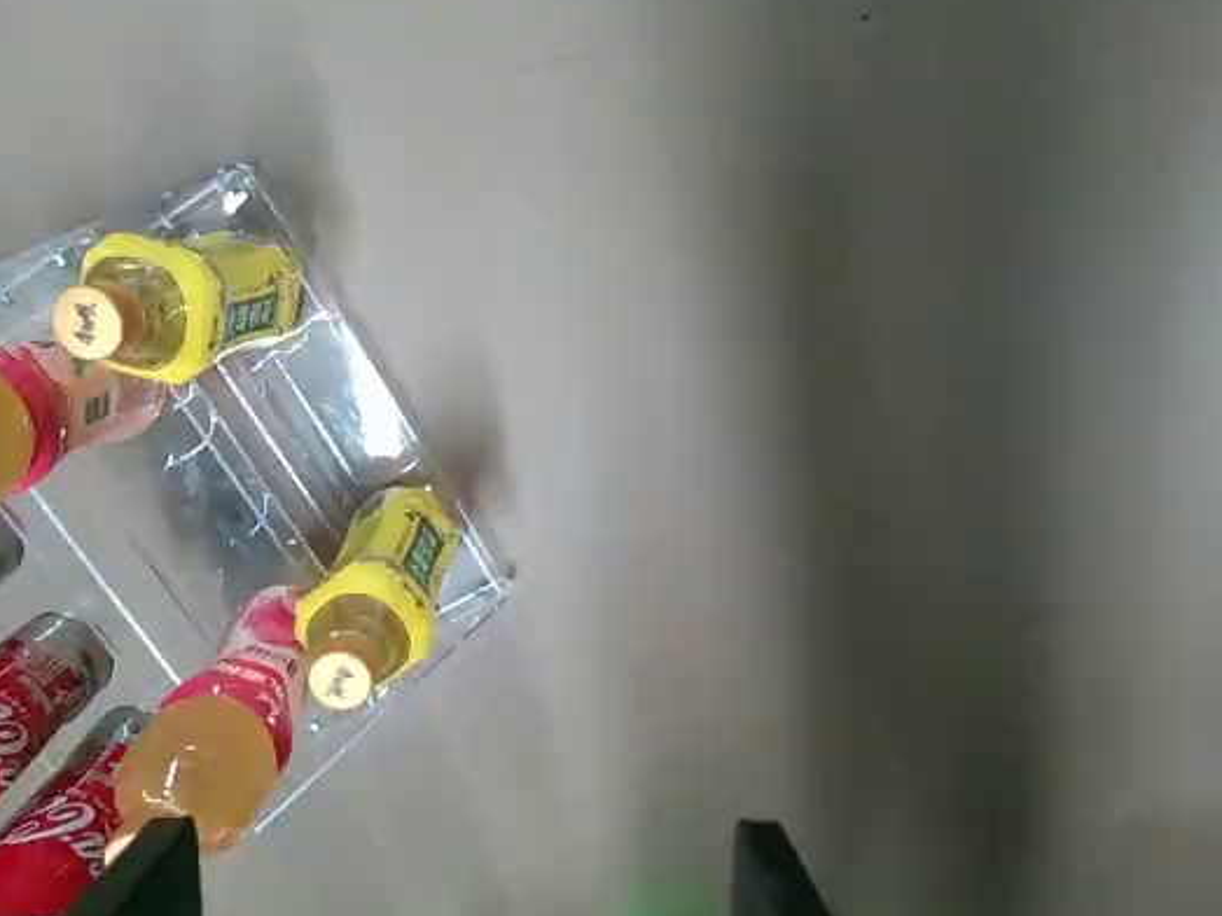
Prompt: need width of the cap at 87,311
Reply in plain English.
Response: About 28 millimeters.

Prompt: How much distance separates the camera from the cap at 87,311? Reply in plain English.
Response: It's about 354 millimeters away.

